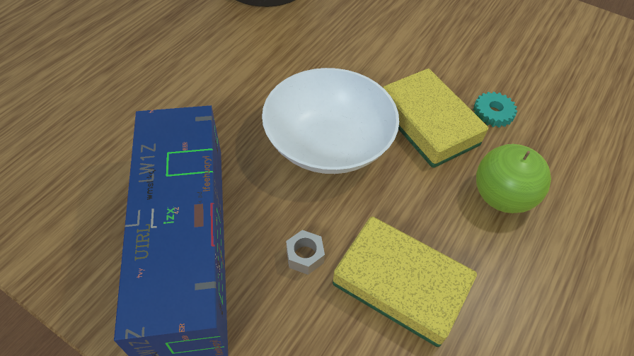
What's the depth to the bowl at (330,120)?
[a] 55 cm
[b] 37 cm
a
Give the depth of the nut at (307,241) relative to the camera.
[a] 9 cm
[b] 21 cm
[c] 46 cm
c
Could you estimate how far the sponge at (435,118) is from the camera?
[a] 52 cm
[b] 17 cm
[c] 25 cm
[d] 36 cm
a
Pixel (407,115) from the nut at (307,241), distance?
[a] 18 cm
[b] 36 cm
a
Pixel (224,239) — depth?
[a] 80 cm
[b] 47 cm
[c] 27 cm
b
